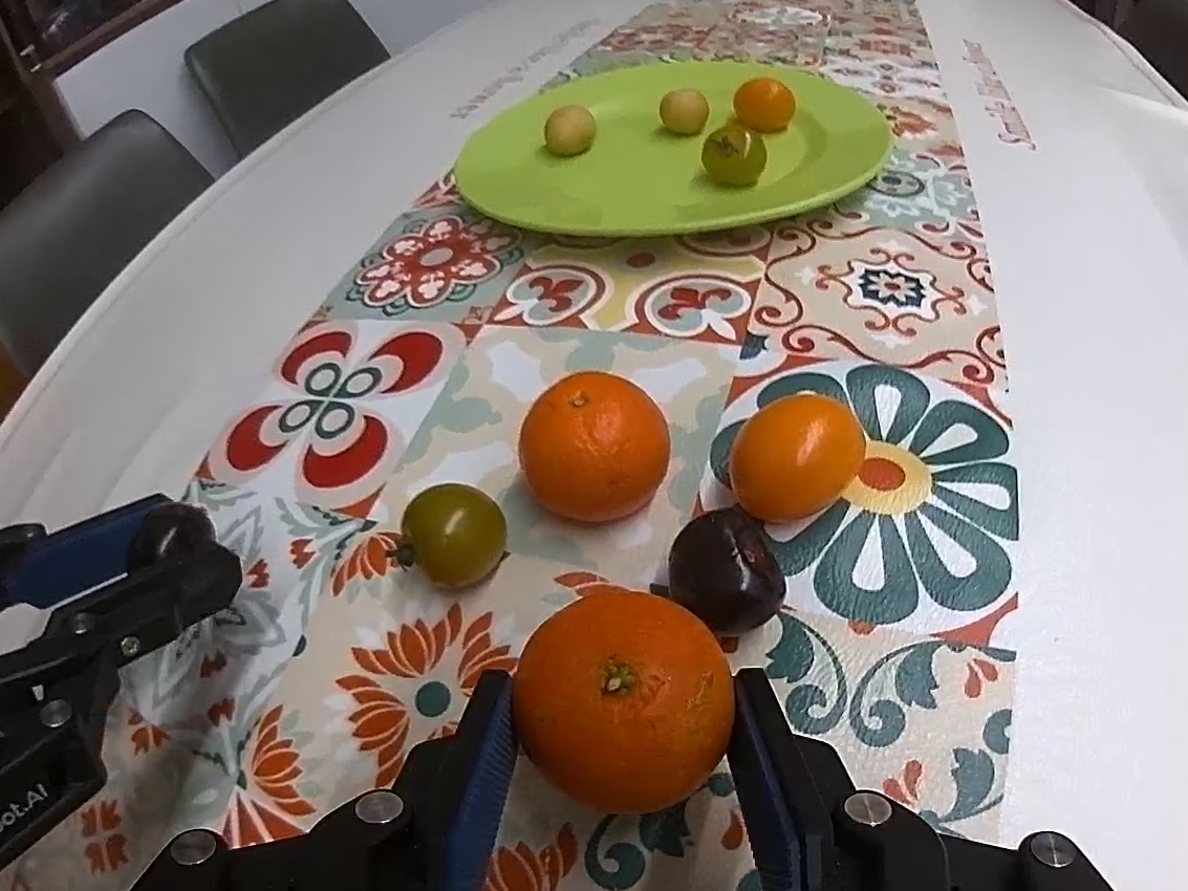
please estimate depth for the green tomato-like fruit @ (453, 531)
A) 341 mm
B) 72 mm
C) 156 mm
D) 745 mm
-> C
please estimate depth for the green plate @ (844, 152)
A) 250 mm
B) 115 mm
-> A
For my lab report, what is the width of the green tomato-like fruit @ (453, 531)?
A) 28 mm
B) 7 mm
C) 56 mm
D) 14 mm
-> A
